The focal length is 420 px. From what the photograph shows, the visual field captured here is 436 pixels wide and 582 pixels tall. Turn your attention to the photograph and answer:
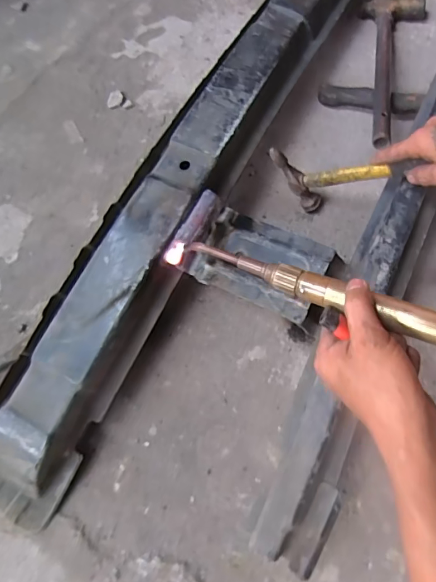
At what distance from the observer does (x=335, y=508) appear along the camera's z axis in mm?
431

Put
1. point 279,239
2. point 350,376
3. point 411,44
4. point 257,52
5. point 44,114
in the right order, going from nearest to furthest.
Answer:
point 350,376
point 279,239
point 257,52
point 411,44
point 44,114

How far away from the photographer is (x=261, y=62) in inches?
21.34

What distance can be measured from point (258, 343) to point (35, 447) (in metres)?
0.248

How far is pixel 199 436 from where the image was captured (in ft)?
1.730

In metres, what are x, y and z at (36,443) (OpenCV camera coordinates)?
(-0.172, 0.141, 0.499)

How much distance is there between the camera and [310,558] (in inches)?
16.80

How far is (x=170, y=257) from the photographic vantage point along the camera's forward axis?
49.6 cm

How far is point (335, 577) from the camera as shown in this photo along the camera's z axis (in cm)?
46.5

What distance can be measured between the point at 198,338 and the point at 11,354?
217 millimetres

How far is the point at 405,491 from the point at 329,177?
35.2 cm

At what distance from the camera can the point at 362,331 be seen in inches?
12.63

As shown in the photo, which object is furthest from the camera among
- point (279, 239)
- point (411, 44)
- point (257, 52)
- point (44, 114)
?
point (44, 114)

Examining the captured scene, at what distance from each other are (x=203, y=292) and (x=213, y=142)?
0.635ft

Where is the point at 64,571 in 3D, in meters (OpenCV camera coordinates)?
(-0.140, 0.263, 0.511)

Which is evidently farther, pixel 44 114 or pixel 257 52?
pixel 44 114

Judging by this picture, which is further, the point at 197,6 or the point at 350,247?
the point at 197,6

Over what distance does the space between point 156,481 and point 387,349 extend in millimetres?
327

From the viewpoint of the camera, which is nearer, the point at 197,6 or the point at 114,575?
the point at 114,575

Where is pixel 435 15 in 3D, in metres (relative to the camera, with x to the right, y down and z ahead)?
(0.399, -0.507, 0.649)

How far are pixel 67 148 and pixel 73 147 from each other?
11 mm

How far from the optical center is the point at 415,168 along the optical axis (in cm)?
42.2

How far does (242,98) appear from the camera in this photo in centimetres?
52.7
